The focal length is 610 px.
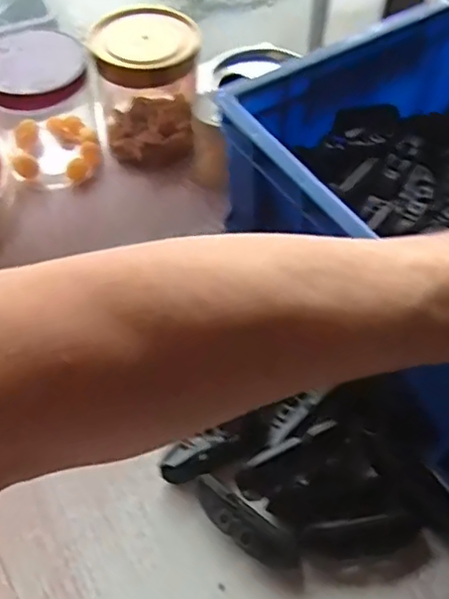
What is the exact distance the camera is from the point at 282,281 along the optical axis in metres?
0.227

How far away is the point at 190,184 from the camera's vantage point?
1.715ft

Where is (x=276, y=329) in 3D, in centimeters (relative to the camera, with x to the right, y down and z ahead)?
(1.9, 1.1, 22.6)

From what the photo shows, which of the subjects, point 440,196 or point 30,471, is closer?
point 30,471

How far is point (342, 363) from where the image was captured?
24.0 cm

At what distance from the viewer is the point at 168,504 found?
0.375m

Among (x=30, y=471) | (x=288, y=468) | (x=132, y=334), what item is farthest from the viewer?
(x=288, y=468)

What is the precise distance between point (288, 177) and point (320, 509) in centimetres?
19.5

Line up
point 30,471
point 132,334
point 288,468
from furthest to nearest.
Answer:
point 288,468 > point 30,471 > point 132,334

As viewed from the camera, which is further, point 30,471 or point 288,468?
point 288,468

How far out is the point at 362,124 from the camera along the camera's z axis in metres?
0.449

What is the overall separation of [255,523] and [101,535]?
0.090 m

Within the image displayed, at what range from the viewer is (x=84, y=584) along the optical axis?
1.137 feet

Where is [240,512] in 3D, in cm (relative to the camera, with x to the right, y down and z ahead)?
(0.9, 12.0, 35.6)

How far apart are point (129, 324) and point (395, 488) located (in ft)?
0.795

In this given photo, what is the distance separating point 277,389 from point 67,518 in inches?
7.68

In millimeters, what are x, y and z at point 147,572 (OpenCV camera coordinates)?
(-44, 154, 352)

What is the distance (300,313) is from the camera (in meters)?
0.227

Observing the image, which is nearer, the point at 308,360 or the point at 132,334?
the point at 132,334

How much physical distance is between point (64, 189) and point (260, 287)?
1.142 ft

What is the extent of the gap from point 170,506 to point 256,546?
0.186 feet

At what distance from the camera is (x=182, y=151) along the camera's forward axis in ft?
1.732

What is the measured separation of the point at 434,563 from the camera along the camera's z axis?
360mm
